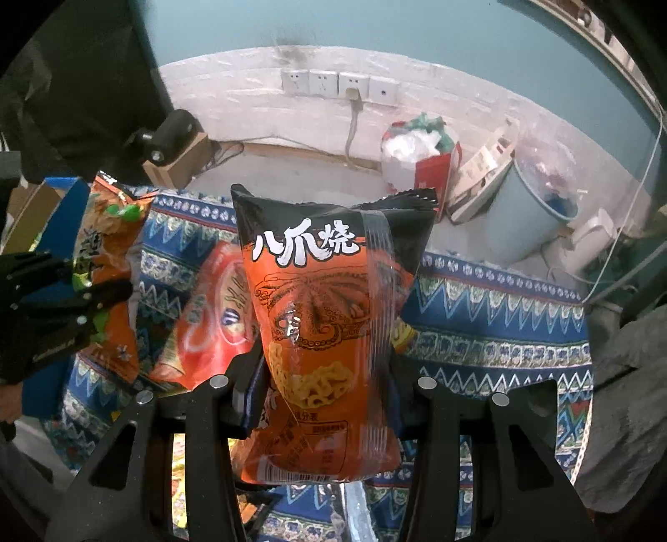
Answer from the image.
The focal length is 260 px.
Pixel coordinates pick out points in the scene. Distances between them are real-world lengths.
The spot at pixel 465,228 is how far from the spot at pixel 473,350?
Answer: Around 615 millimetres
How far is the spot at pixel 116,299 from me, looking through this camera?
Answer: Around 146 millimetres
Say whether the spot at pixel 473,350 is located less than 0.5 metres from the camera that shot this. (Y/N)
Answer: Y
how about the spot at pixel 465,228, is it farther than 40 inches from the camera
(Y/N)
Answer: N
